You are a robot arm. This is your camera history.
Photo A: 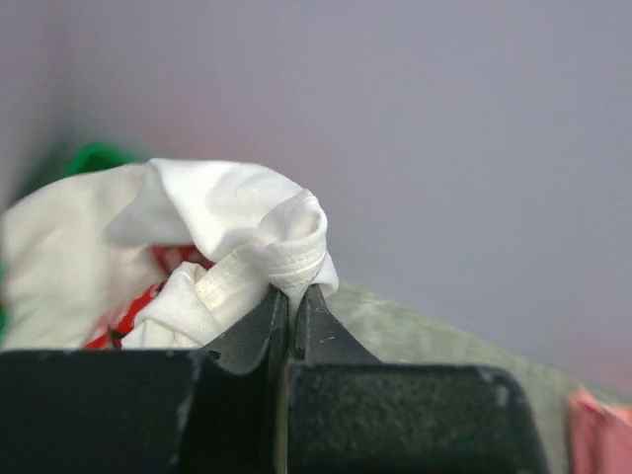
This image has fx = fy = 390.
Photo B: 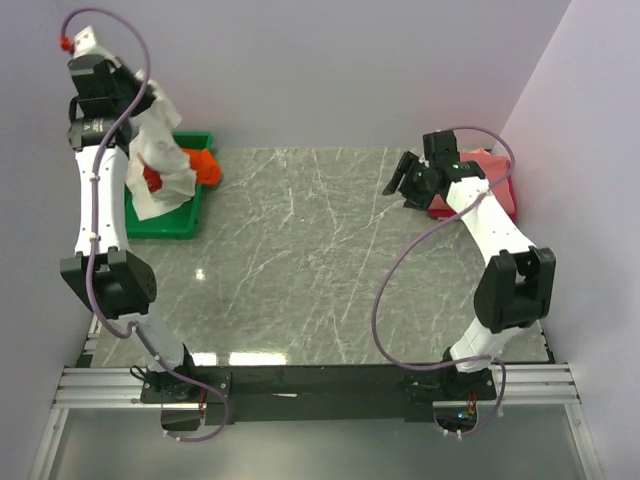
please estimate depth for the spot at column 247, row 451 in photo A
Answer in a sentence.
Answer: Relative to the camera, the spot at column 247, row 451 in photo A sits at a depth of 6.0 centimetres.
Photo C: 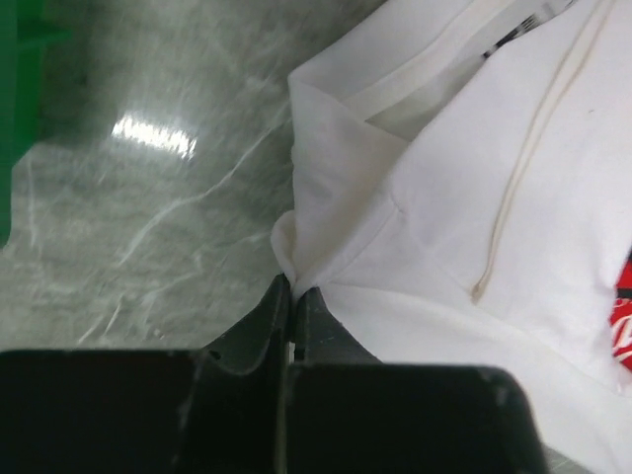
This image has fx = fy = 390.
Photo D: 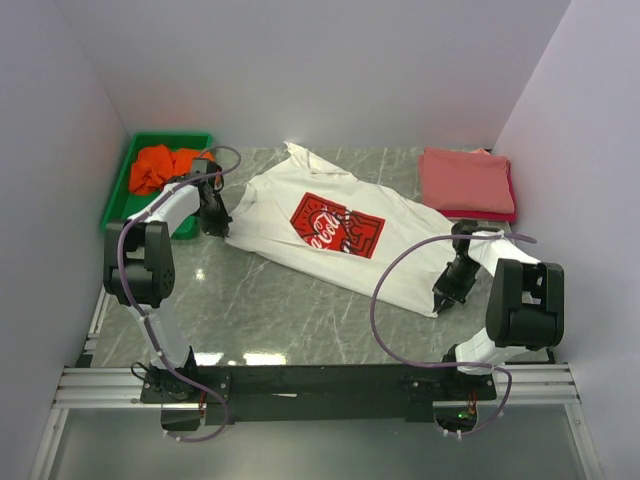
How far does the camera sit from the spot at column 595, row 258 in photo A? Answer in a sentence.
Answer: The distance between the lens and the spot at column 595, row 258 in photo A is 45.7 centimetres.
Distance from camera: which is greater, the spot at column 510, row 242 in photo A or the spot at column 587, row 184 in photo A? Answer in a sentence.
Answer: From the camera's viewpoint, the farther of the spot at column 510, row 242 in photo A and the spot at column 587, row 184 in photo A is the spot at column 510, row 242 in photo A.
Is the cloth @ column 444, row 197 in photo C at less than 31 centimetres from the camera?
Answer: Yes
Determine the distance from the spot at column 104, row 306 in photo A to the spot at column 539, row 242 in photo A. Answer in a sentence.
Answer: Taking depth into account, the spot at column 104, row 306 in photo A and the spot at column 539, row 242 in photo A are 50.3 centimetres apart.
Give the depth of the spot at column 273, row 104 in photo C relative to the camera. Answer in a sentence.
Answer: From the lens, the spot at column 273, row 104 in photo C is about 14.7 centimetres away.
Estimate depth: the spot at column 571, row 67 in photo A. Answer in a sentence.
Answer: Measured from the camera, the spot at column 571, row 67 in photo A is 27.4 centimetres away.
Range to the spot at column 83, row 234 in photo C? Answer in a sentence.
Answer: Along the camera's viewing axis, the spot at column 83, row 234 in photo C is 16.4 centimetres out.
